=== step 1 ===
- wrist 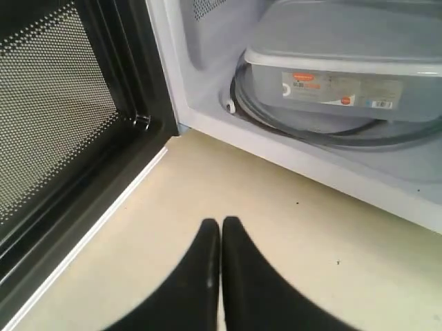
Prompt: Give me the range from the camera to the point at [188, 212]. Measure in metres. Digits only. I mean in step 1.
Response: 0.339

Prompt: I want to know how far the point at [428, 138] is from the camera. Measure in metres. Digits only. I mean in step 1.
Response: 0.310

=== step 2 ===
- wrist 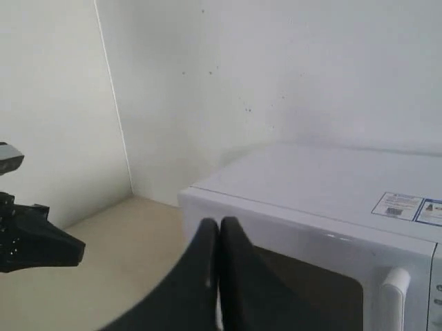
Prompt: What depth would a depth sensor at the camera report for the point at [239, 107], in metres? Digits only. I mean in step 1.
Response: 0.365

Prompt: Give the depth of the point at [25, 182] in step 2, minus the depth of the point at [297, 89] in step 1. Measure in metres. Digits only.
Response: 0.682

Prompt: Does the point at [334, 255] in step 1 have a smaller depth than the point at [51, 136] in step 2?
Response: yes

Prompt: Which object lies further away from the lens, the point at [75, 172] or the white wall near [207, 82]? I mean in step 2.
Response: point at [75, 172]

